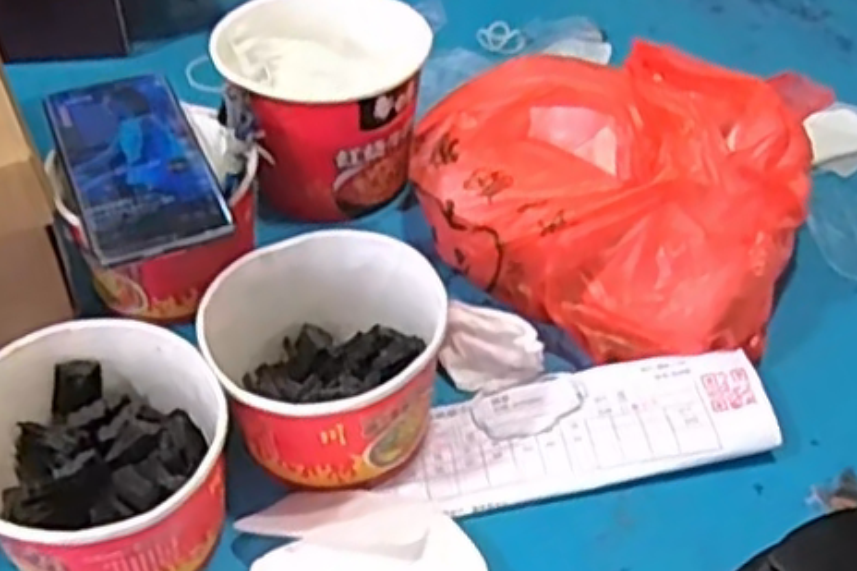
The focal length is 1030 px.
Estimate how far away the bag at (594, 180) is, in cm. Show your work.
Edge pixels: (409, 178), (811, 178)
True size parallel to the image plane ≈ 23.8 cm
Apparent size = 811 − 409 = 402 px
Distance from the camera = focal length × true size / apparent size = 1030 × 23.8 / 402 = 61.0 cm
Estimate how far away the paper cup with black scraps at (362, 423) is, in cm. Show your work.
Edge pixels: (326, 228), (324, 490)
True size parallel to the image plane ≈ 13.4 cm
Apparent size = √((326 − 324)² + (490 − 228)²) = 262 px
Distance from the camera = focal length × true size / apparent size = 1030 × 13.4 / 262 = 52.7 cm
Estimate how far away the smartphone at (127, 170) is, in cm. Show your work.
Edge pixels: (105, 82), (163, 254)
True size parallel to the image plane ≈ 10.1 cm
Apparent size = √((163 − 105)² + (254 − 82)²) = 182 px
Distance from the camera = focal length × true size / apparent size = 1030 × 10.1 / 182 = 57.2 cm
